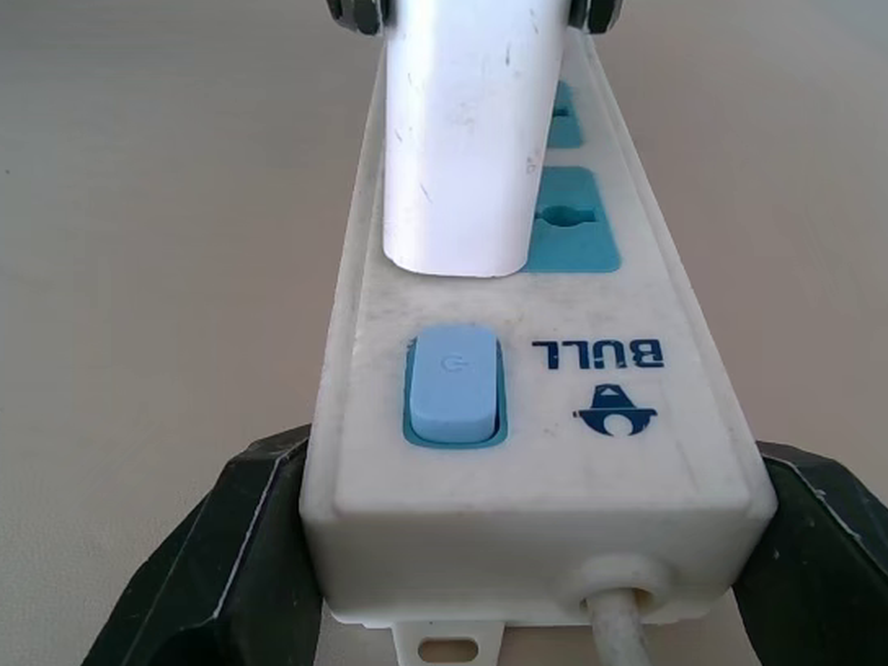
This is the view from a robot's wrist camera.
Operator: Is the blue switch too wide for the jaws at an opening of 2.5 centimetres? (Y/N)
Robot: N
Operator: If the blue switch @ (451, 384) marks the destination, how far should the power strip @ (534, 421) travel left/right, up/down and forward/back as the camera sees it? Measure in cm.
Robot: left 1.0 centimetres, up 0.5 centimetres, forward 0.0 centimetres
